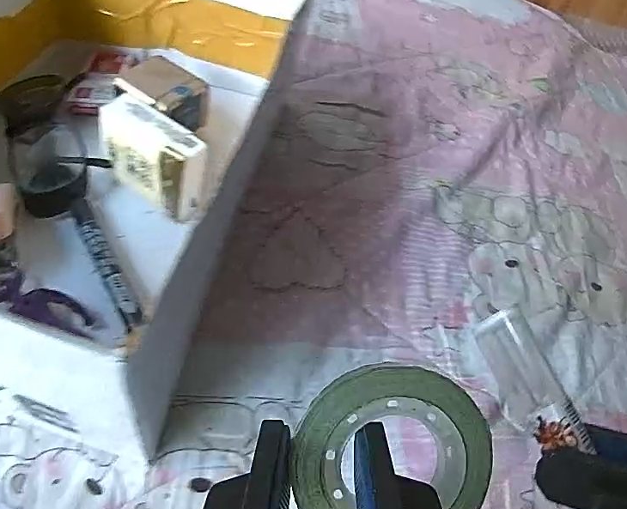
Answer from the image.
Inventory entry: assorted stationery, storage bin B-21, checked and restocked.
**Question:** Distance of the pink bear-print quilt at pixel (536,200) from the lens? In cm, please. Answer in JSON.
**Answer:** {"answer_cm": 43}

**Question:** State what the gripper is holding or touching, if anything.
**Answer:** A roll of green tape

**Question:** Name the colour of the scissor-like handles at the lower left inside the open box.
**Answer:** Purple

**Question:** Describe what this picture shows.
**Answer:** A gripper is at a roll of tape on a cartoon-print cloth, with a clear tube to the right and an open white box of small items to the left.

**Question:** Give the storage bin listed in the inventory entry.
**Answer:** B-21

